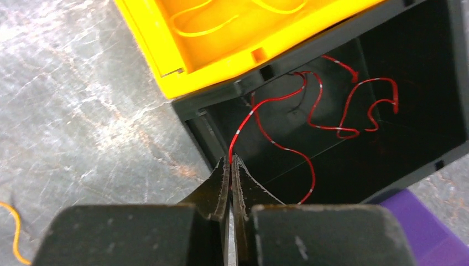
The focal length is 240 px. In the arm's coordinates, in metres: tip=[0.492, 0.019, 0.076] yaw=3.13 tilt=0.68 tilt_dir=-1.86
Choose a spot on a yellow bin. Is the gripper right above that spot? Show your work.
Yellow bin: pixel (194, 44)
Where the gripper would land: (225, 152)
Error right in the image: about -0.017 m
Error up in the image: about 0.076 m
Image right, in the arm's axes = (cos(yaw), sin(yaw)) = (cos(3.13), sin(3.13)) = (-1.000, 0.012)
Image up, in the arm's axes = (-sin(yaw), cos(yaw)) = (-0.012, -1.000)
Move = error right * image right + error up * image up = -0.017 * (-1.000, 0.012) + 0.076 * (-0.012, -1.000) = (0.016, -0.076) m
New position = tip + move = (0.492, 0.019) + (0.016, -0.076) = (0.508, -0.057) m
Length of the move = sqrt(0.016^2 + (-0.076)^2) = 0.078 m
Lined up (within 0.02 m)? 0.078 >= 0.02, so no
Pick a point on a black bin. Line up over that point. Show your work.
Black bin: pixel (399, 42)
Where the gripper would land: (225, 152)
Error right in the image: about 0.131 m
Error up in the image: about 0.076 m
Image right, in the arm's axes = (cos(yaw), sin(yaw)) = (cos(3.13), sin(3.13)) = (-1.000, 0.012)
Image up, in the arm's axes = (-sin(yaw), cos(yaw)) = (-0.012, -1.000)
Move = error right * image right + error up * image up = 0.131 * (-1.000, 0.012) + 0.076 * (-0.012, -1.000) = (-0.132, -0.074) m
New position = tip + move = (0.492, 0.019) + (-0.132, -0.074) = (0.360, -0.055) m
Length of the move = sqrt((-0.132)^2 + (-0.074)^2) = 0.151 m
Lined up before moving (within 0.02 m)? 0.151 >= 0.02, so no
